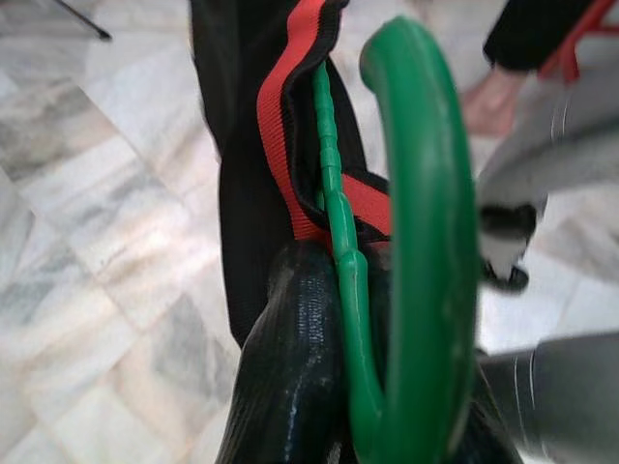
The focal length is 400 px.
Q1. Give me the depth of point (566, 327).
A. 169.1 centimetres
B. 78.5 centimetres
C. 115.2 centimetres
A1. B. 78.5 centimetres

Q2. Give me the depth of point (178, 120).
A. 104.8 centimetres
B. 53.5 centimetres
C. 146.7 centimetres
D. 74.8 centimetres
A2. A. 104.8 centimetres

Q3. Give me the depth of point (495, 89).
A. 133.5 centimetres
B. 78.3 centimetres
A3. B. 78.3 centimetres

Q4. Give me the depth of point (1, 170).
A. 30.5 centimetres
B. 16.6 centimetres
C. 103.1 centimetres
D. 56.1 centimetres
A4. C. 103.1 centimetres

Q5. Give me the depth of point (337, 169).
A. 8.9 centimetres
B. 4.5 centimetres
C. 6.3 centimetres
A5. A. 8.9 centimetres

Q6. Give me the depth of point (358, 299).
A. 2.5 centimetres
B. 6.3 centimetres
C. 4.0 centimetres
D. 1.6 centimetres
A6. B. 6.3 centimetres

